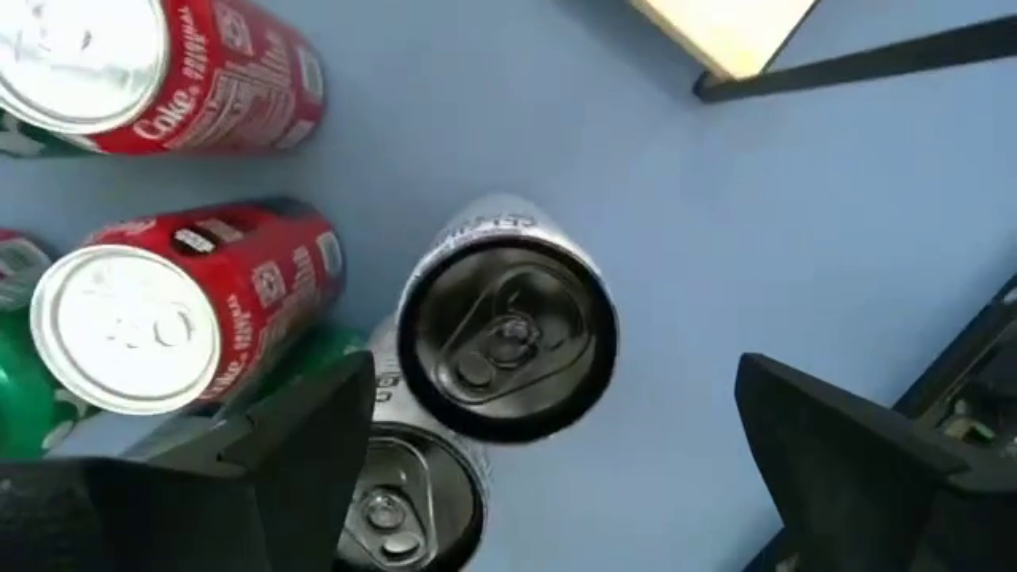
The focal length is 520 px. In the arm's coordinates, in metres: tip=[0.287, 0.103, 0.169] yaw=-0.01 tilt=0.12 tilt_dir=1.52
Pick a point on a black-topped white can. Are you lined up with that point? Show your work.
Black-topped white can: pixel (504, 342)
Where the gripper would land: (556, 340)
Gap right in the picture: about -0.013 m
Gap up in the picture: about 0.000 m
Picture right, in the arm's axes = (cos(yaw), sin(yaw)) = (cos(-0.01), sin(-0.01)) = (1.000, -0.010)
Picture up, in the arm's axes = (-sin(yaw), cos(yaw)) = (0.010, 1.000)
Move = gap right * picture right + gap up * picture up = -0.013 * (1.000, -0.010) + 0.000 * (0.010, 1.000) = (-0.013, 0.000) m
Goal = tip + move = (0.287, 0.103) + (-0.013, 0.000) = (0.274, 0.103) m
Distance to move = sqrt((-0.013)^2 + 0.000^2) = 0.013 m
Lined up (within 0.02 m)? 0.013 < 0.02, so yes
